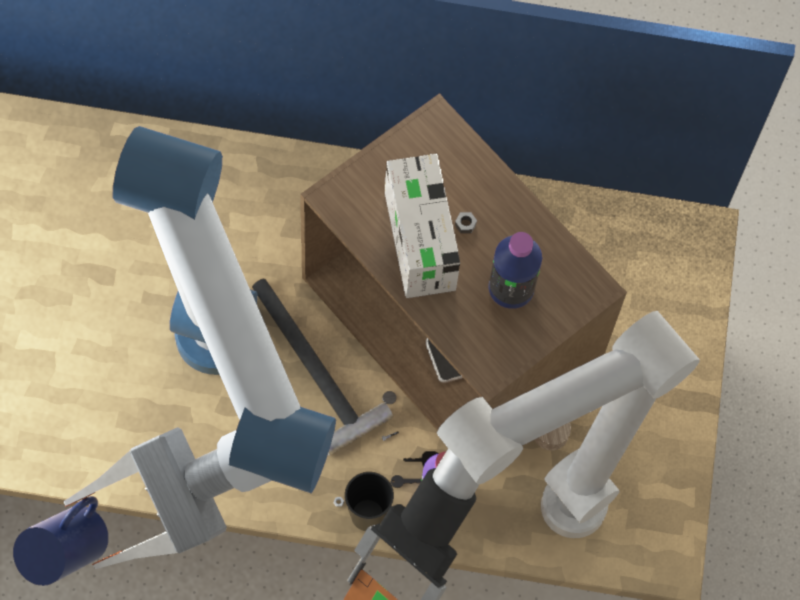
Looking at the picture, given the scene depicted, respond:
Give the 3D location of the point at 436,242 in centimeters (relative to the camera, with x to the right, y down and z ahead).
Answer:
(4.8, -7.6, 257.9)

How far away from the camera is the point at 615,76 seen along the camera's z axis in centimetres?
292.9

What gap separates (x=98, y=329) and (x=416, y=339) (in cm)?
47.5

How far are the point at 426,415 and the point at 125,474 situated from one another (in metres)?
0.623

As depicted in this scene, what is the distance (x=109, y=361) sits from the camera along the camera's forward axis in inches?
114.24

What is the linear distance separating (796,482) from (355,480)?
3.789ft

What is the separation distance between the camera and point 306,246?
285.3 centimetres

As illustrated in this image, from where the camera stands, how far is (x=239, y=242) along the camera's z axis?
2987mm

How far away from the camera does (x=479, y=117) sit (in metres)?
3.108

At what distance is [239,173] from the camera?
3.033m

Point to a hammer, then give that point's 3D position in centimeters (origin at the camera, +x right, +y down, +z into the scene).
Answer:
[321, 374], at (-11.6, 11.0, 287.9)

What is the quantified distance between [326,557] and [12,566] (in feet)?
1.828

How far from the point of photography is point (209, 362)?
287.0cm

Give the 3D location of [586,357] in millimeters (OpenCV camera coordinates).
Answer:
(267, 82, 2806)

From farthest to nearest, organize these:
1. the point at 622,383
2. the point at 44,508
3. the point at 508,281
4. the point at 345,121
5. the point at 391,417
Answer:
the point at 44,508 → the point at 345,121 → the point at 391,417 → the point at 508,281 → the point at 622,383

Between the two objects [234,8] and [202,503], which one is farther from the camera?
[234,8]

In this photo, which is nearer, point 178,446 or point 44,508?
point 178,446

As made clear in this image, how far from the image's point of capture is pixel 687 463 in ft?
9.426

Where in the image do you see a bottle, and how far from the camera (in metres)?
[515,271], 2.551 metres
